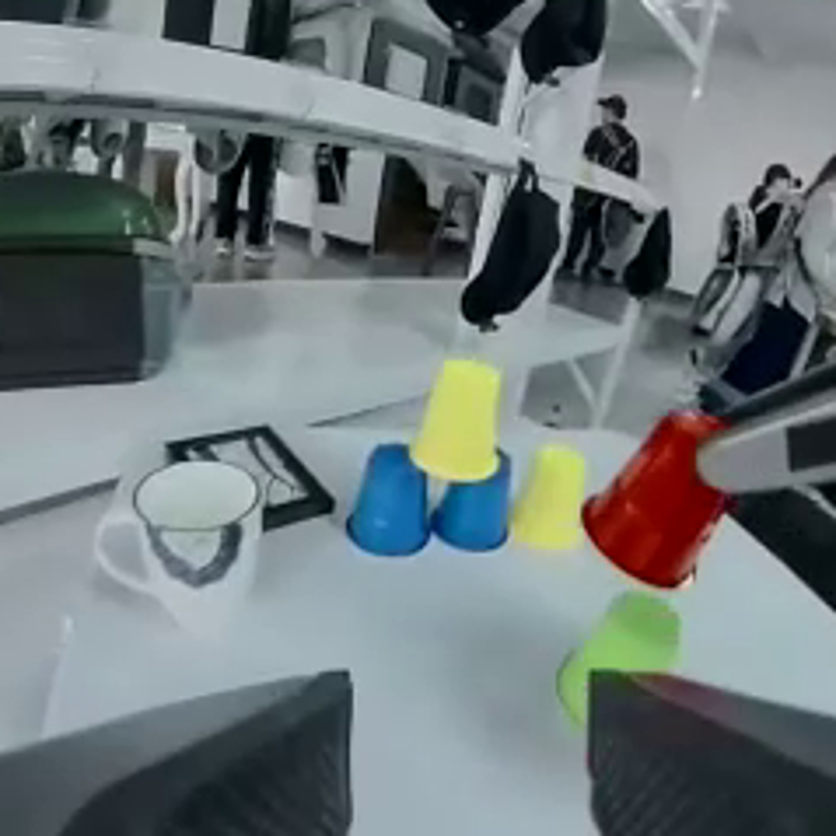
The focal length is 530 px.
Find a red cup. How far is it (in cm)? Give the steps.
Pixel: (655, 501)
Endpoints: (631, 461), (712, 534)
Size in pixels = √((712 - 631)² + (534 - 461)²) = 109 px
Physical size ≈ 5.4 cm
Distance = focal length · physical size / size in pixels = 530 · 5.4 / 109 = 26.3 cm
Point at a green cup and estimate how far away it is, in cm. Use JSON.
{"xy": [624, 652], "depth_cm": 29.5}
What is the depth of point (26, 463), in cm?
42.1
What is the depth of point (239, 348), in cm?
78.6
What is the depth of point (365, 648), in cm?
33.8
